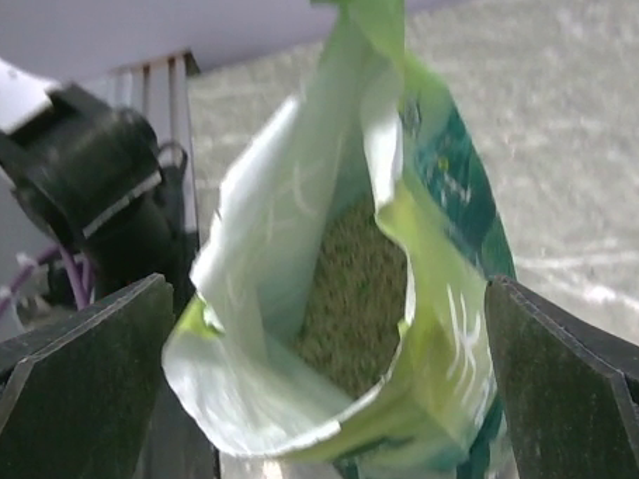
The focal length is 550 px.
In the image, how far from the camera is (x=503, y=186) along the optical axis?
429mm

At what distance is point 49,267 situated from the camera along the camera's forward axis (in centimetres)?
46.2

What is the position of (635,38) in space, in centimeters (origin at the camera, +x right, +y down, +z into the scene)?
(30.6, -19.5, 51.0)

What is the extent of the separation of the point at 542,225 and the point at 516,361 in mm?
303

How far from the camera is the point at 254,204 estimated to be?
0.534ft

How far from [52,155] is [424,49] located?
0.386 meters

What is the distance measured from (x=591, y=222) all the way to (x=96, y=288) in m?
0.366

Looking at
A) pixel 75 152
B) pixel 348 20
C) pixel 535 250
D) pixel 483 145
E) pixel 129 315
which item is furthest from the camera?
pixel 483 145

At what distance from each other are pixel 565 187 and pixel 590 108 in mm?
99

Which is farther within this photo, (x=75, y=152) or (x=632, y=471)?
(x=75, y=152)

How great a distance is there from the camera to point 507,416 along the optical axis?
13.0cm

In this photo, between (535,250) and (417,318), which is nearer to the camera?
(417,318)

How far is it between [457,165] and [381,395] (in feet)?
0.591

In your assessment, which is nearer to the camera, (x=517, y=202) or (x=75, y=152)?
(x=75, y=152)

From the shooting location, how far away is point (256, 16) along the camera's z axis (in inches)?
24.51

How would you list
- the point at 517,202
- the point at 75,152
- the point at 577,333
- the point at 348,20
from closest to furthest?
the point at 577,333, the point at 348,20, the point at 75,152, the point at 517,202

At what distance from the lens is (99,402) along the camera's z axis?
109 mm

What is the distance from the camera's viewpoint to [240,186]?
156 millimetres

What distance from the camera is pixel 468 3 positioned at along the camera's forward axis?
607 millimetres

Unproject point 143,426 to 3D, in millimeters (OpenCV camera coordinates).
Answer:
(-41, 44, 132)

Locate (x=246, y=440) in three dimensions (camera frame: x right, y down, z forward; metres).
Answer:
(-0.015, 0.041, 0.114)

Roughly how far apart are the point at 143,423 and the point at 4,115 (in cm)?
29.0

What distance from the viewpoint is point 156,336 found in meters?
0.138
